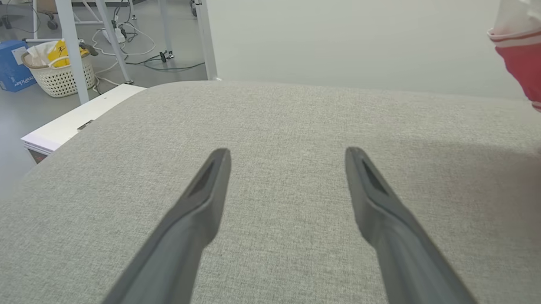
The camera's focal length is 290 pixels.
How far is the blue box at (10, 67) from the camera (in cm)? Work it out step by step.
Real size ≈ 21.3 cm
Edges: (2, 43), (18, 90)
Size in the image = sqrt((18 - 2)^2 + (90 - 43)^2) = 50 px
Depth = focal length * real size / size in the image = 290 * 21.3 / 50 = 123.5 cm
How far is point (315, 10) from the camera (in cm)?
59.6
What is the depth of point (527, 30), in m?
0.171
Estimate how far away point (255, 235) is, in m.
0.216
